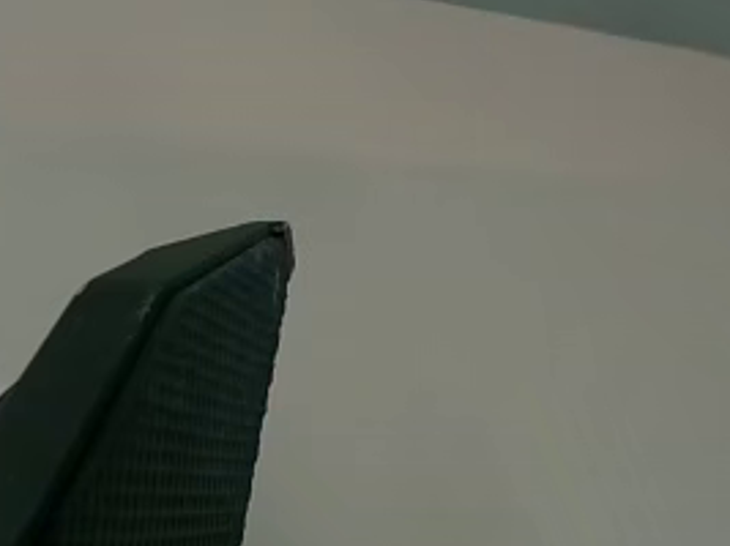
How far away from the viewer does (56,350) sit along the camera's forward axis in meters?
0.076

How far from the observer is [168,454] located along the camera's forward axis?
0.077m

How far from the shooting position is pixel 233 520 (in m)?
0.093

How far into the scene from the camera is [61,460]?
2.60 inches

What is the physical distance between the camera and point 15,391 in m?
0.073
